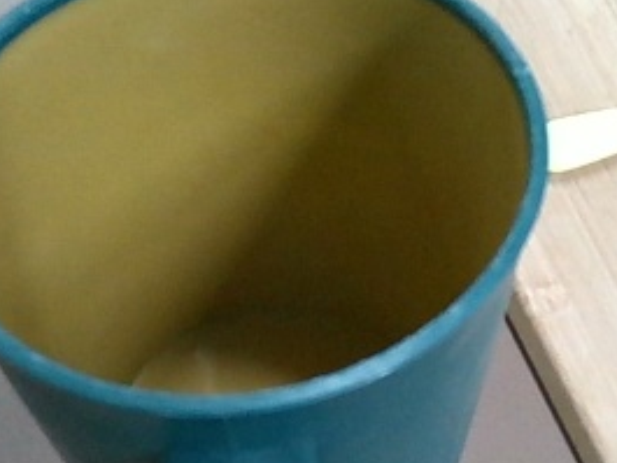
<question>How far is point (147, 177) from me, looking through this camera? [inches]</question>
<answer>6.6 in.</answer>
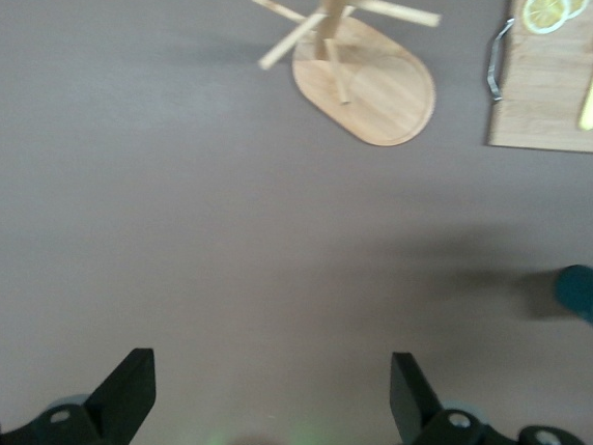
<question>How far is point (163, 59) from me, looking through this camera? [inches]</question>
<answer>22.8 in.</answer>
